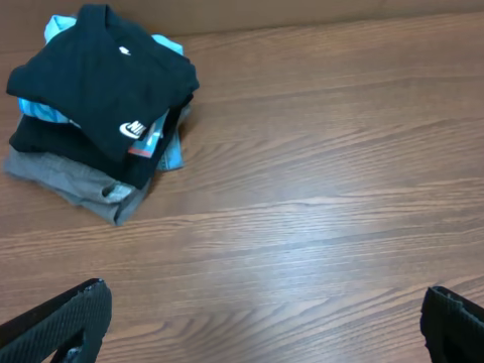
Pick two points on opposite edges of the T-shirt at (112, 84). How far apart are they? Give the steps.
Real size ≈ 16.1 cm
Edges: (48, 43), (160, 115)
Size in pixels = √((160 − 48)² + (115 − 43)²) = 133 px
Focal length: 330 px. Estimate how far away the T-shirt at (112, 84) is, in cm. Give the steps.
Distance = focal length × real size / size in pixels = 330 × 16.1 / 133 = 39.9 cm
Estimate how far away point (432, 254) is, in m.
0.54
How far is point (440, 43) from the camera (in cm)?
68.3
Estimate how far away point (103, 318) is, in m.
0.09
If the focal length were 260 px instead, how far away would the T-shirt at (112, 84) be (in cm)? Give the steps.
Distance = focal length × real size / size in pixels = 260 × 16.1 / 133 = 31.5 cm
